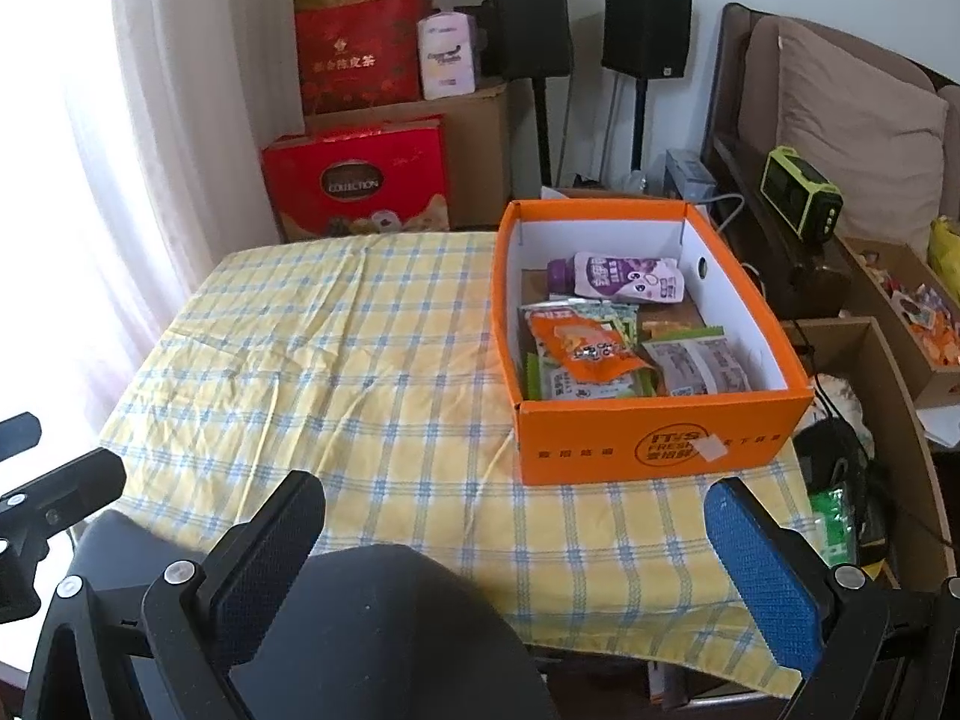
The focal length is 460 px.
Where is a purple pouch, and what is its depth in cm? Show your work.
Location: (620, 277)
Endpoints: (545, 274), (684, 282)
Apparent size = √((684 − 545)² + (282 − 274)²) = 139 px
Physical size ≈ 12.1 cm
Depth = focal length × physical size ÷ apparent size = 460 × 12.1 ÷ 139 = 40.0 cm
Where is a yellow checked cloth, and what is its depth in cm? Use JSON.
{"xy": [348, 355], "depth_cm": 36.1}
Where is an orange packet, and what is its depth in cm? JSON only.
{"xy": [587, 351], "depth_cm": 28.2}
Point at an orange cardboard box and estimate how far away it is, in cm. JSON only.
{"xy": [647, 448], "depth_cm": 24.3}
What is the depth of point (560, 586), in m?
0.215
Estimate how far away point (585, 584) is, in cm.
21.5
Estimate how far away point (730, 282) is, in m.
0.324
